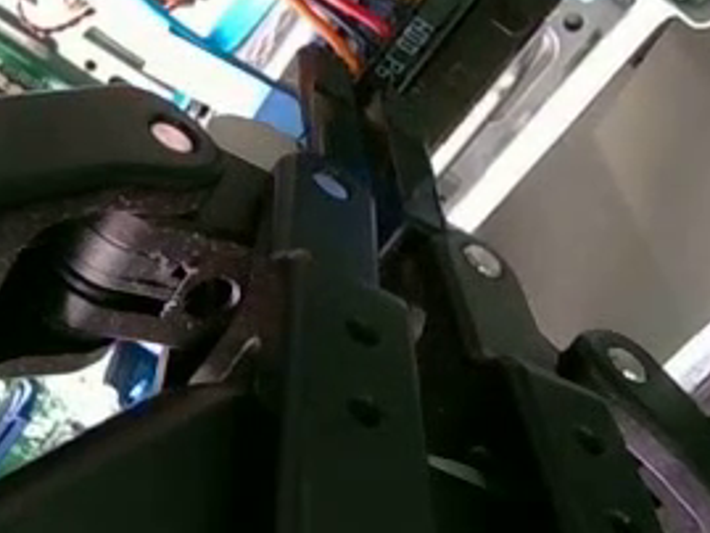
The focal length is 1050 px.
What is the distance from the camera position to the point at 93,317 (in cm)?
11.4

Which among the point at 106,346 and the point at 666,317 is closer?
the point at 106,346

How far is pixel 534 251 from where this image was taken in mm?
294

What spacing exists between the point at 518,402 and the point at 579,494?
1.2 centimetres

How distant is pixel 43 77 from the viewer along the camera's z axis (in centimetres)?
30.8

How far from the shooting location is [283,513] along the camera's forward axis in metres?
0.072

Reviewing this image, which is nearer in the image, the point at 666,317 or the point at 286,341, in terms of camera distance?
the point at 286,341

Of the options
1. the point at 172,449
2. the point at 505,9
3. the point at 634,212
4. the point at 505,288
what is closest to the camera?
the point at 172,449

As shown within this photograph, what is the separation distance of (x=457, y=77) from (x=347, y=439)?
91 mm

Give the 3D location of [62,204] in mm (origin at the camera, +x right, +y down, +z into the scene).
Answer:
(-28, -6, 97)

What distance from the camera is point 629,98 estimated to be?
0.956ft

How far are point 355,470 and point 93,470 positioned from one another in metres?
0.019

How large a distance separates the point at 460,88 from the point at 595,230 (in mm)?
116

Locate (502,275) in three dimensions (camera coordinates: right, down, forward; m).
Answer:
(0.018, 0.001, 0.131)

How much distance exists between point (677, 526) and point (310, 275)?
4.7cm

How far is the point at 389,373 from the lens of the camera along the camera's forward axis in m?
0.092

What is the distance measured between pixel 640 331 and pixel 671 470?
0.371ft

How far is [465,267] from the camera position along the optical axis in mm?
127

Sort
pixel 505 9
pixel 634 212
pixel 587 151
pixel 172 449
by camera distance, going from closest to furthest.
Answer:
1. pixel 172 449
2. pixel 505 9
3. pixel 634 212
4. pixel 587 151

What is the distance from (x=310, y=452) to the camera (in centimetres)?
7.8

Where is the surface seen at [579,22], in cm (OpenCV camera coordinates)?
(3.4, -3.7, 15.9)

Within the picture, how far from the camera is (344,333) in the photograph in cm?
9.4

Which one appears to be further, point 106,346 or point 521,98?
point 521,98
